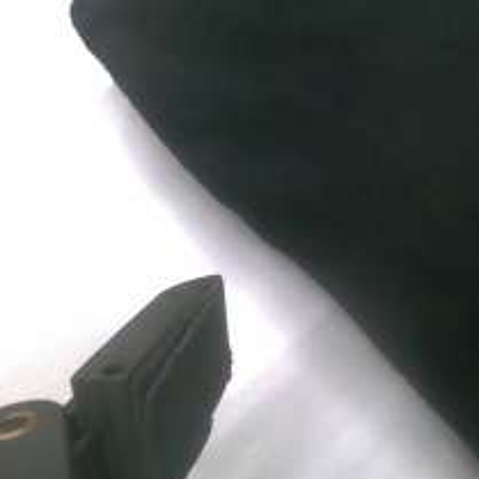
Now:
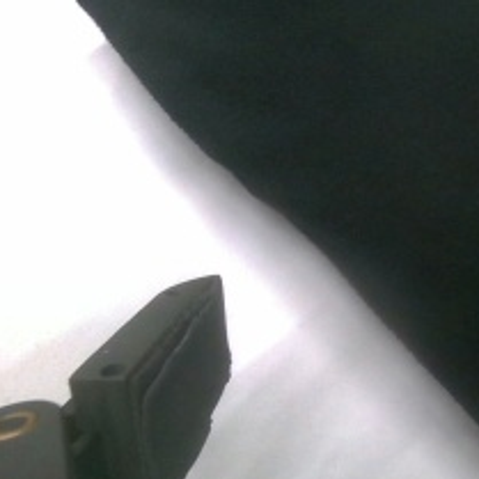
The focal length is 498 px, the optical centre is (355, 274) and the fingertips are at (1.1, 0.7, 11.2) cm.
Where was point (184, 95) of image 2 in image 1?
[194, 141]
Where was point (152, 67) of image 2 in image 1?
[161, 114]
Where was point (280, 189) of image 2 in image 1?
[279, 222]
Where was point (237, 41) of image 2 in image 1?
[245, 86]
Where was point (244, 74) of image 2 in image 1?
[250, 117]
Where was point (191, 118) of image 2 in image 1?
[199, 162]
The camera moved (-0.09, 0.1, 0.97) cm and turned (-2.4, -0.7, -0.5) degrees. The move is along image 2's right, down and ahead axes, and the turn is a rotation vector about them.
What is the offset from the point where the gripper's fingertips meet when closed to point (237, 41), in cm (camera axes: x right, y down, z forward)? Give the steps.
Match in image 1: (245, 86)
Lens distortion: small
With the camera's turn undone = (245, 86) rotated by (2.4, 0.7, 0.5) degrees = (251, 61)
Shift in y = 61 - 41 = 20 px
Pixels from centre = 61 - 274 = -213 px
Depth = (focal length * move down - pixels from centre * move ahead) / shift = (498 * 0.1 - (-213) * 0.97) / 20 = (49.8 - (-206.61)) / 20 = 256.41 / 20 = 12.8 cm
Right of the camera = (x - centre x) * depth / focal length = (237 - 355) * 12.8 / 498 = -3.0 cm
Down from the camera = (y - centre y) * depth / focal length = (41 - 274) * 12.8 / 498 = -6.0 cm
From the fingertips = (right, down, depth) - fingertips = (-3.0, -6.0, 12.8) - (1.1, 0.7, 11.2) = (-4.1, -6.7, 1.6) cm
Would closing now pinch that exact spot? no
